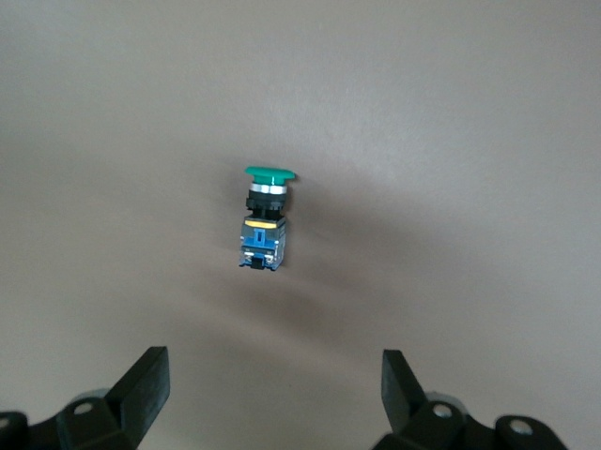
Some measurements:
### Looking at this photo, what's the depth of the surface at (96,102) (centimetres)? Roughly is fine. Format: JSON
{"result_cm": 31}

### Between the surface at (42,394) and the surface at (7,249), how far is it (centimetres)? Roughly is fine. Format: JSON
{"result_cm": 15}

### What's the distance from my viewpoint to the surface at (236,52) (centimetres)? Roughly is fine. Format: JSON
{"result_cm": 29}

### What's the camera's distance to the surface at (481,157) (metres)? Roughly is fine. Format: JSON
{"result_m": 0.28}

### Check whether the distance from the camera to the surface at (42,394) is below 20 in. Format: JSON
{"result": true}

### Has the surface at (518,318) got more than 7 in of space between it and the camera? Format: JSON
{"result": true}

